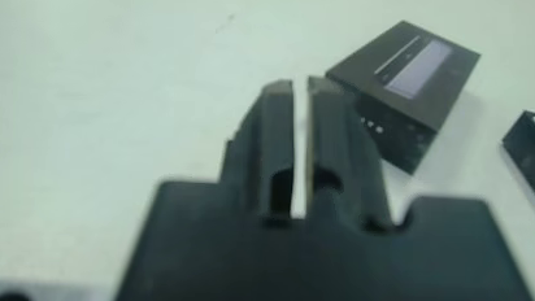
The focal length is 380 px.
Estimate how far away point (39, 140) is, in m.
0.135
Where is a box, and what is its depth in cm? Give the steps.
Position in the image: (404, 78)
Edge pixels: (346, 58), (446, 115)
Size in the image = sqrt((446 - 346)**2 + (115 - 58)**2) = 115 px
Actual size ~ 5.2 cm
Distance = focal length * actual size / size in the image = 380 * 5.2 / 115 = 17.2 cm
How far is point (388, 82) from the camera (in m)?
0.174
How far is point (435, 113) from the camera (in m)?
0.163
